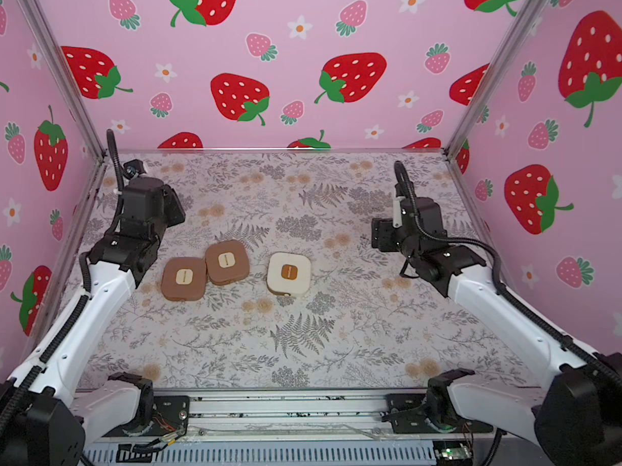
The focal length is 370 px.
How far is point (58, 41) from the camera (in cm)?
96.7
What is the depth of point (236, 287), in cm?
93.2
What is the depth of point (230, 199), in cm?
111.3
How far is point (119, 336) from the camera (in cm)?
85.6
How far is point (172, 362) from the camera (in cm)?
82.3
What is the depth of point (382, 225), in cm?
76.5
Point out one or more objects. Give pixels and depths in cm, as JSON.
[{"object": "cream case lid", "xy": [289, 273], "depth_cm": 92.6}]
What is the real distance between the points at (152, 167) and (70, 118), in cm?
27.7
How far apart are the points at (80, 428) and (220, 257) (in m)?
0.54
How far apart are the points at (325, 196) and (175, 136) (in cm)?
52.7
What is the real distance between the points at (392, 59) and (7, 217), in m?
1.04
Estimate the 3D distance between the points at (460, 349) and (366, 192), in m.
0.47
